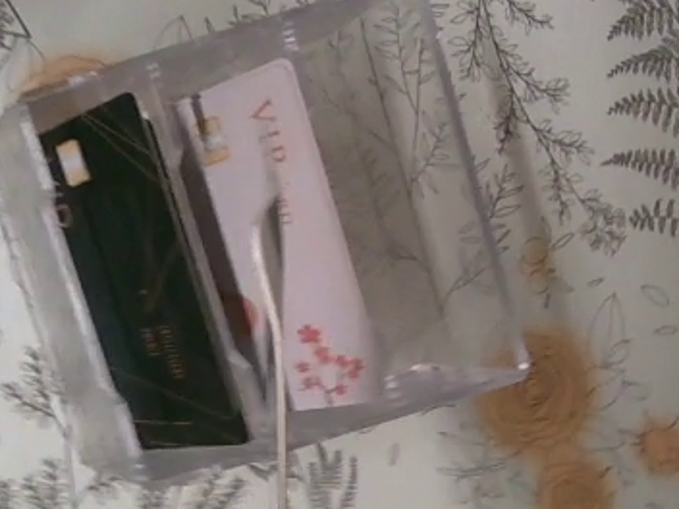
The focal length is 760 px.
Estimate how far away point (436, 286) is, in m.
0.250
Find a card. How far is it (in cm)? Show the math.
Pixel: (247, 124)
Edge pixels: (233, 80), (336, 403)
Apparent span = √((336 − 233)² + (403 − 80)²) = 339 px
True span ≈ 8.5 cm
Distance from the camera = focal length × true span / apparent span = 760 × 8.5 / 339 = 19.1 cm
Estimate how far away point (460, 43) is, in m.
0.248
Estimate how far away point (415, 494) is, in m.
0.251
